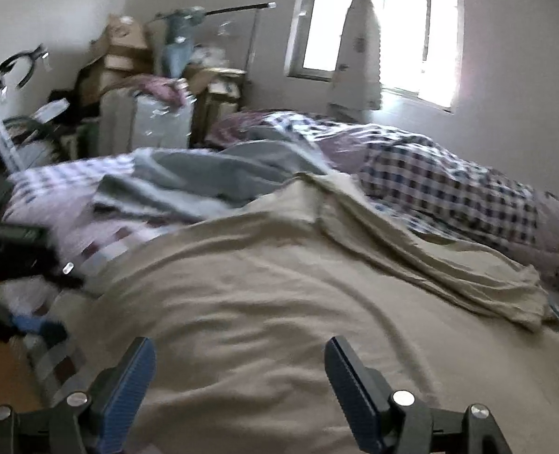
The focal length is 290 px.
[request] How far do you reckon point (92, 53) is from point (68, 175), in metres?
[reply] The distance is about 1.34m.
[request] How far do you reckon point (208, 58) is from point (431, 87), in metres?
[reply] The distance is about 1.30m.
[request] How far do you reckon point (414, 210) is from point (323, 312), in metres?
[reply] The distance is about 0.71m.
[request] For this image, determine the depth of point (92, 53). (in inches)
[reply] I'd say 48in.
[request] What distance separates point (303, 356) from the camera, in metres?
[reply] Its depth is about 0.19m.
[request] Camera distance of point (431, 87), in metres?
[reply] Estimated at 1.23m.
